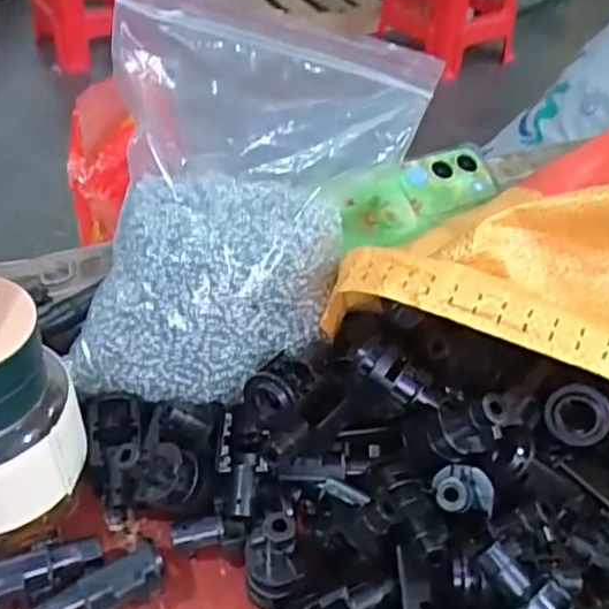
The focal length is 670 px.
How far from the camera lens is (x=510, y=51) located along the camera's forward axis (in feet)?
6.95

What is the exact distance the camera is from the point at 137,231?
1.051 ft

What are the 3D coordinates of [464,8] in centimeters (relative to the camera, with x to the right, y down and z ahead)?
(45.9, -84.9, 194.6)

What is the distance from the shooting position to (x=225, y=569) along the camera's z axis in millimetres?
300

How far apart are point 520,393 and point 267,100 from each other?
0.643 ft

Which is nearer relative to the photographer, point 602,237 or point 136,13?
point 602,237

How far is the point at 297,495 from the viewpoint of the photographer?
1.032ft

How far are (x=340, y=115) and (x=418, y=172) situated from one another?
10.8 cm

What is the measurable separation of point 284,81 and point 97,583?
24.5cm

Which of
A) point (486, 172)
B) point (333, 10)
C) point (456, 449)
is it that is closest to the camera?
point (456, 449)

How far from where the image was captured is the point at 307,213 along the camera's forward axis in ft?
1.06

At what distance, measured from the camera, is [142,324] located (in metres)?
0.32

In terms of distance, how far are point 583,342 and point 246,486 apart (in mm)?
151

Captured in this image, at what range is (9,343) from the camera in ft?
0.80

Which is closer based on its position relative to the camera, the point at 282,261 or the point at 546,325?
the point at 546,325

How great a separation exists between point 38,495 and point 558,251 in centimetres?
24.1

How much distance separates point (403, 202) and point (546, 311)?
0.18 metres

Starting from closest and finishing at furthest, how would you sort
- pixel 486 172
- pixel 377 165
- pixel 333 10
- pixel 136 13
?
pixel 136 13 → pixel 377 165 → pixel 486 172 → pixel 333 10

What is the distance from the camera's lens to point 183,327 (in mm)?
313

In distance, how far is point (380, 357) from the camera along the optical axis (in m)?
0.30

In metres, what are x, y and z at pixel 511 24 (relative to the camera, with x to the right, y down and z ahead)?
(0.627, -0.847, 2.054)

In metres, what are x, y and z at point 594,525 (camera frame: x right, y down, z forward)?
(0.126, 0.096, 0.293)

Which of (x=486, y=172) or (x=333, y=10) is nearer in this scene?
(x=486, y=172)
